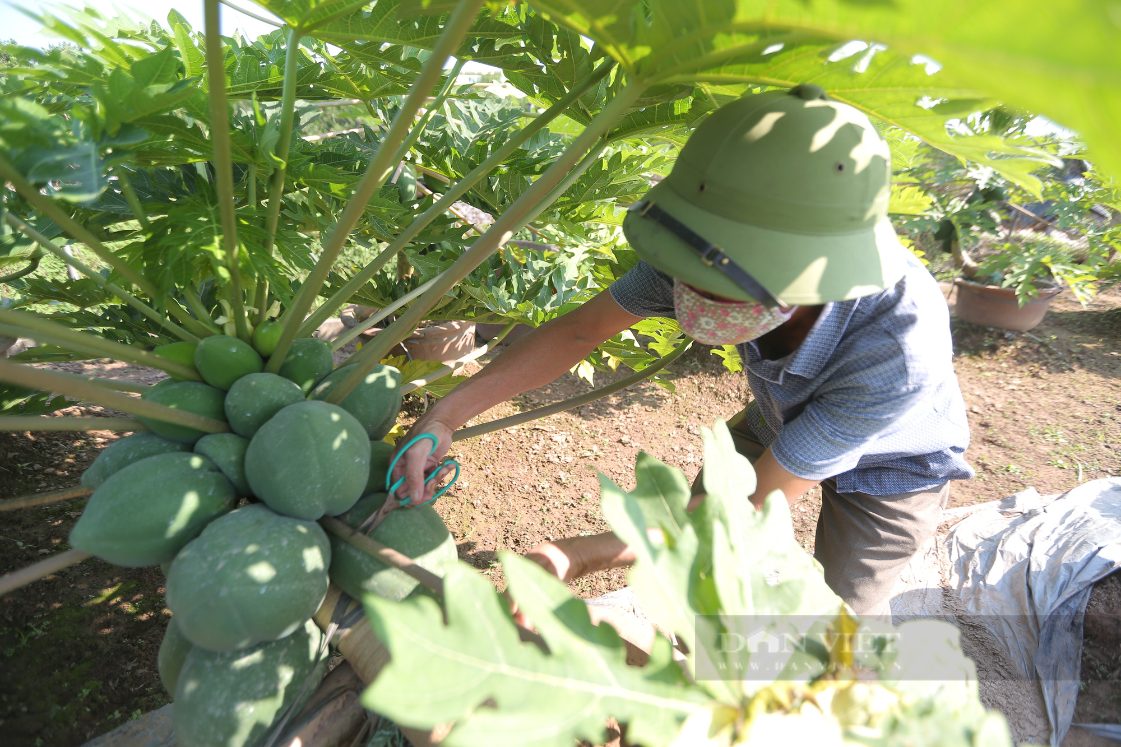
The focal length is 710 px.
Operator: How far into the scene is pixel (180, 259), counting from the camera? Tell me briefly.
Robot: 0.783 m, roughly.
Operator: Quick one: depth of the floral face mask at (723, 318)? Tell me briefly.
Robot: 0.817 m or so.
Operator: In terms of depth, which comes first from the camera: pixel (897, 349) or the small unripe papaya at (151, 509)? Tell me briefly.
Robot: The closer one is the small unripe papaya at (151, 509).
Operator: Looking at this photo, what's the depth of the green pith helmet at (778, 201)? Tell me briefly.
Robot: 0.703 m from the camera.
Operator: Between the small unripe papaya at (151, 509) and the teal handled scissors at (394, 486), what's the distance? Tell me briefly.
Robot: Approximately 0.233 m.
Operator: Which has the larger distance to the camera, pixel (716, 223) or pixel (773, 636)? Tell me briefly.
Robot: Looks like pixel (716, 223).
